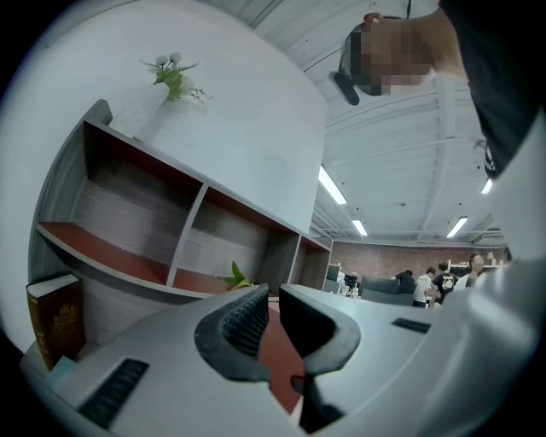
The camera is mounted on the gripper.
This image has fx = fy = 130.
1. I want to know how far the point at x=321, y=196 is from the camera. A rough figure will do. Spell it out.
three thousand fifty-five millimetres
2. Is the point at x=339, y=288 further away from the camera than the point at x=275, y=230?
yes
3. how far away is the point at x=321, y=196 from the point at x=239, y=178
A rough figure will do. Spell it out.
two thousand nine hundred eighty-three millimetres
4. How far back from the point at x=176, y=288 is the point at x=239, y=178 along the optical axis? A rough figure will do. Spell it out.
two hundred forty-two millimetres
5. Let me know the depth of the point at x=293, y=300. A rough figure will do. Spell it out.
eighty-five millimetres
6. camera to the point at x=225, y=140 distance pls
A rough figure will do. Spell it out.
three hundred ninety-five millimetres
